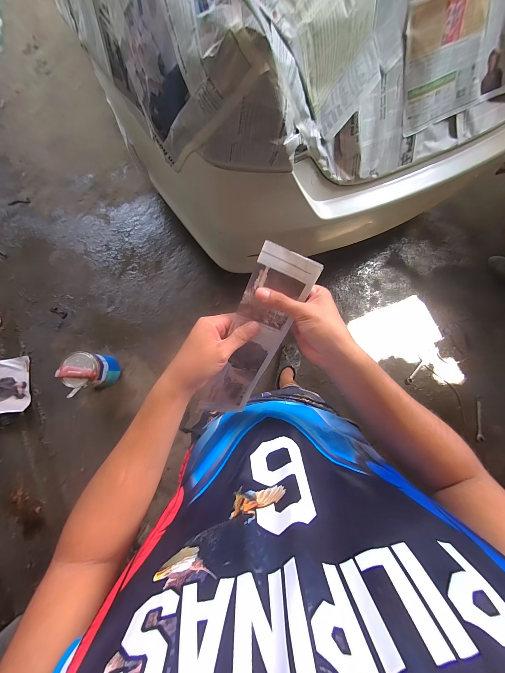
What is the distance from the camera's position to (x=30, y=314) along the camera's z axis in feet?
4.25

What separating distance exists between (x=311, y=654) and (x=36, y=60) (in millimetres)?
2566

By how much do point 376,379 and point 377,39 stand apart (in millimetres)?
850

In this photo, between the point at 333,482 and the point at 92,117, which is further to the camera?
the point at 92,117

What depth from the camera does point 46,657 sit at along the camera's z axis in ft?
0.60

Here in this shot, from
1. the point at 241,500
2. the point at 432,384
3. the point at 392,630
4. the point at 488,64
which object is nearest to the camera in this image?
the point at 392,630

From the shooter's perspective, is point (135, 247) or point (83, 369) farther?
point (135, 247)

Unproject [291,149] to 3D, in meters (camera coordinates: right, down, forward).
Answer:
(0.090, -0.434, 0.581)

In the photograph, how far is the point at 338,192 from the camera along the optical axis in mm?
793

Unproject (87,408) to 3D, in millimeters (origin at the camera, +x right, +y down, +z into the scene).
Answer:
(-835, 366, 1268)

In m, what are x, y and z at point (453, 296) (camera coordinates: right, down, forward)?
(1.421, -0.284, 1.764)

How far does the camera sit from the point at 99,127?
1.50 metres

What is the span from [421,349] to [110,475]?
61.40 inches

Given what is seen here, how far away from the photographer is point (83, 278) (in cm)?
136.1

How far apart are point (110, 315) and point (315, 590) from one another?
1.42 metres

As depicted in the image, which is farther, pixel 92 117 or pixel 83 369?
pixel 92 117

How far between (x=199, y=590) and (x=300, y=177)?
826mm

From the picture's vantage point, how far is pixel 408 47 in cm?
63.5

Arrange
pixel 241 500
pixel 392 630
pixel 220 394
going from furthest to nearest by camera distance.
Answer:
pixel 220 394 > pixel 241 500 > pixel 392 630

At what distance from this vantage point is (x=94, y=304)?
4.370ft

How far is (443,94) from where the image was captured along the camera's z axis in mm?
741

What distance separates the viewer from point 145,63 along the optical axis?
53.2 cm

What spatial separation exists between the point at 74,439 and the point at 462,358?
6.866 ft
